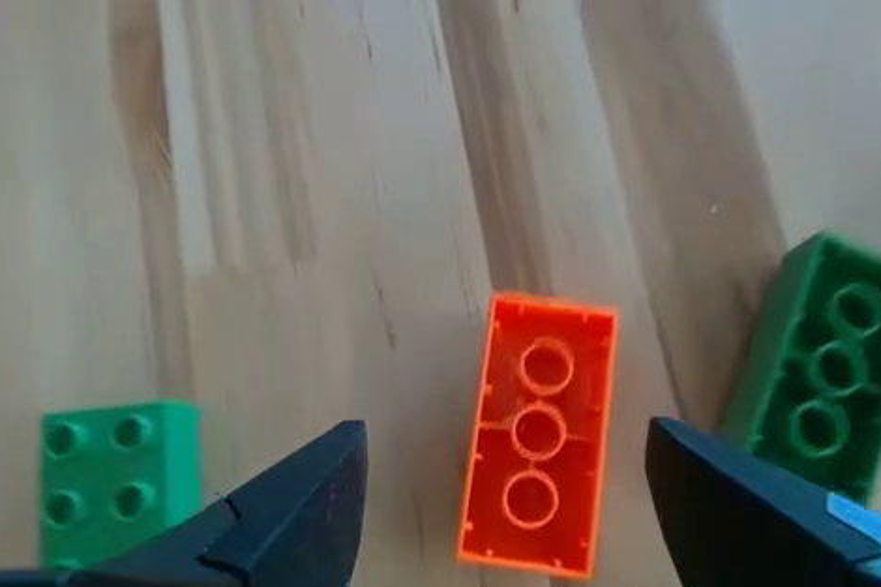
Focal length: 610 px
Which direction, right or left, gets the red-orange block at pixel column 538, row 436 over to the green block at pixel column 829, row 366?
right

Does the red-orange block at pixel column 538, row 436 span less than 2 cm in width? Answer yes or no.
no

